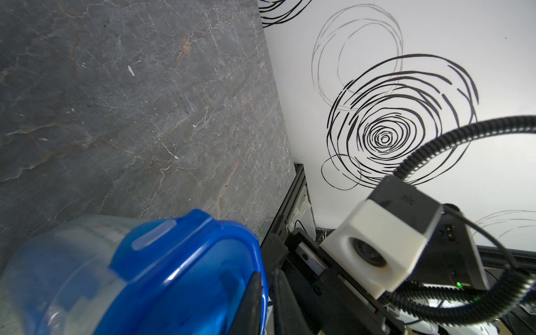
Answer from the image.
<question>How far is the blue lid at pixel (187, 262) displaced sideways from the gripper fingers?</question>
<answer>Measured left/right from the fingertips, the blue lid at pixel (187, 262) sits 2.7 cm left.</answer>
